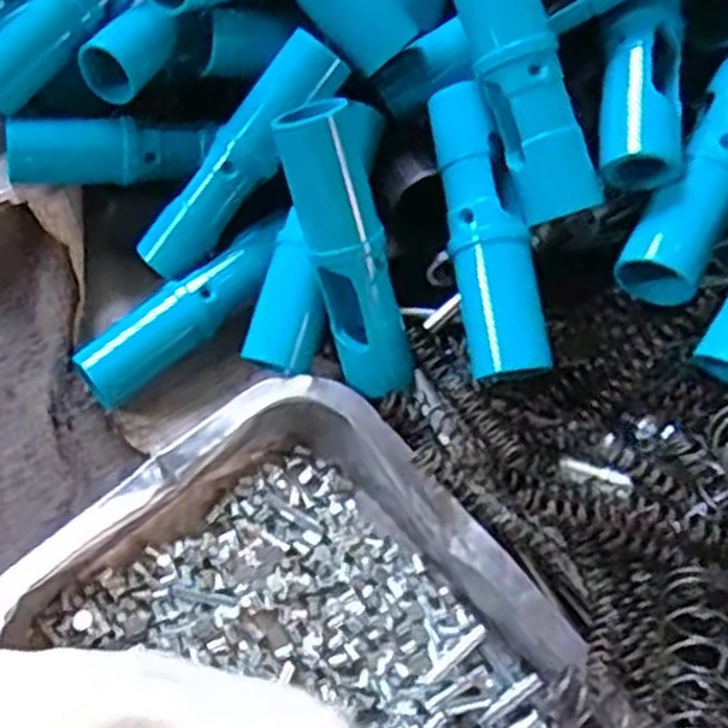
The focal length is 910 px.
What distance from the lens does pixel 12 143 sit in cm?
37.8

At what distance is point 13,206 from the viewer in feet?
1.29

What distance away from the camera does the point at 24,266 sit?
0.41m

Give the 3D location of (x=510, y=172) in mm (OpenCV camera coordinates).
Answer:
(55, -77, 378)

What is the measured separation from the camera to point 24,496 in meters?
0.37

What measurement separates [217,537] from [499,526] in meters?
0.11

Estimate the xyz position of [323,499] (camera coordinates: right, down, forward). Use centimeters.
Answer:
(-2.0, 5.6, 38.5)

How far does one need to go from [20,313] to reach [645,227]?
27.2 cm

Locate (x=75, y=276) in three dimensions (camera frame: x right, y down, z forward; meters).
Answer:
(-0.132, -0.040, 0.396)

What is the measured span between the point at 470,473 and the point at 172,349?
136 millimetres

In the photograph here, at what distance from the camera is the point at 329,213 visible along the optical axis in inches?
13.92

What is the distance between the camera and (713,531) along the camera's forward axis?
372 millimetres

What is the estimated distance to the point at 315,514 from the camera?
38.1cm

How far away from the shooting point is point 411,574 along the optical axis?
379 millimetres

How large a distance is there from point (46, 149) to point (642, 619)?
30.9 centimetres

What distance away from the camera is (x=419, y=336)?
0.41 metres

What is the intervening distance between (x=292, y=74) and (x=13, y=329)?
172 mm

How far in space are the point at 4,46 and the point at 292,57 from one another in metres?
0.13
